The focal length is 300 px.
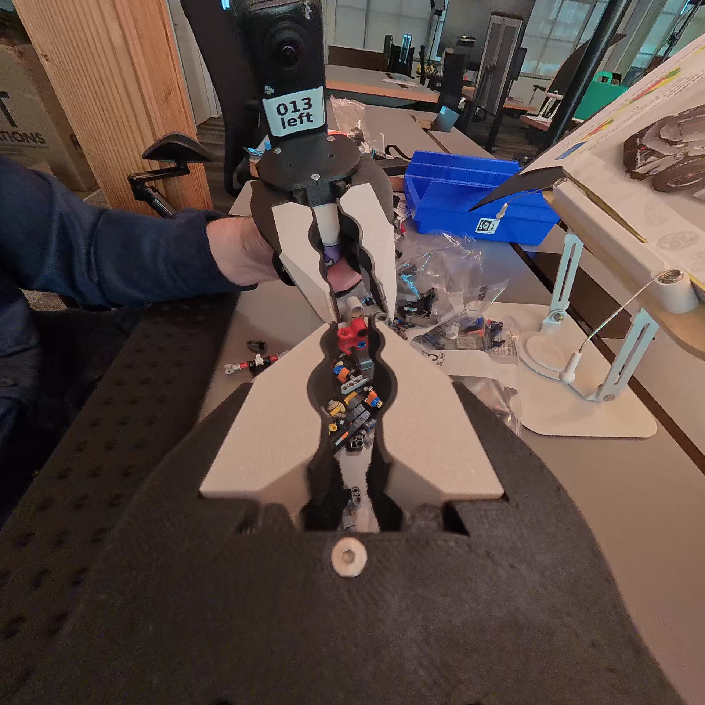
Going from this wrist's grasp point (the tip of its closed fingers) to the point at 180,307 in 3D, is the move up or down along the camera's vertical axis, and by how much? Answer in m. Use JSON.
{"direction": "up", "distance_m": 0.039}

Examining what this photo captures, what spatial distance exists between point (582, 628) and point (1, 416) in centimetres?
39.5

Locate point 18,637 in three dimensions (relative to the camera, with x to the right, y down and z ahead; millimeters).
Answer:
(-183, 157, 162)

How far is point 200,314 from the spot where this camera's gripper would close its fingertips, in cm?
27.1

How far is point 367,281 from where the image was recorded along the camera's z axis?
20.9 centimetres

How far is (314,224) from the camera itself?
0.625 feet

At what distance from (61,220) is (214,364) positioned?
21.5 cm

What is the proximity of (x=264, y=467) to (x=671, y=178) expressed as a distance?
1.196 ft

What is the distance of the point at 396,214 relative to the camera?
1.976 ft

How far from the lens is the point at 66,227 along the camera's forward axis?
0.31 m

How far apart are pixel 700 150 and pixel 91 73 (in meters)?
0.85

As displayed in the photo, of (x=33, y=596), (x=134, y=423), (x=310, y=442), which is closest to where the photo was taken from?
(x=310, y=442)

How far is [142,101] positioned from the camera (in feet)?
1.79

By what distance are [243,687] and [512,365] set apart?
1.132ft

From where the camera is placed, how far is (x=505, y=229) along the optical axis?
23.69 inches

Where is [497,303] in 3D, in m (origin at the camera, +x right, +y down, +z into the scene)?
(0.228, -0.078, 0.464)

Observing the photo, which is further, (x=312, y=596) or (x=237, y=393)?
(x=237, y=393)

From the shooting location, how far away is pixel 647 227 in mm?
232

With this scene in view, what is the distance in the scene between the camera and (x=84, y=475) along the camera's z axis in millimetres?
222

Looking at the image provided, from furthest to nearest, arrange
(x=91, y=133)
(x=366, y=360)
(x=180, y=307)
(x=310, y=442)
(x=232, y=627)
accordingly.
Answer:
(x=91, y=133) > (x=180, y=307) > (x=366, y=360) > (x=310, y=442) > (x=232, y=627)

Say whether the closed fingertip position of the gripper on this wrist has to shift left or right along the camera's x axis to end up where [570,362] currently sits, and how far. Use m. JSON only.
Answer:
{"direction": "right", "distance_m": 0.168}

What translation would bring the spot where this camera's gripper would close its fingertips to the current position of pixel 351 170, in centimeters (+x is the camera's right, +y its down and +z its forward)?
(-0.1, -11.0, 5.0)

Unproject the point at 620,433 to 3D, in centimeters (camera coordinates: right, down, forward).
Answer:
(28.8, 8.7, 31.8)

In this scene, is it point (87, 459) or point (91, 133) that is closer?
point (87, 459)

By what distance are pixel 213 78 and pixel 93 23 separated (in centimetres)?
73.1

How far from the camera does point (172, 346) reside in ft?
1.03

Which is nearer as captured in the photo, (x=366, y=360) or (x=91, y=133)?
(x=366, y=360)
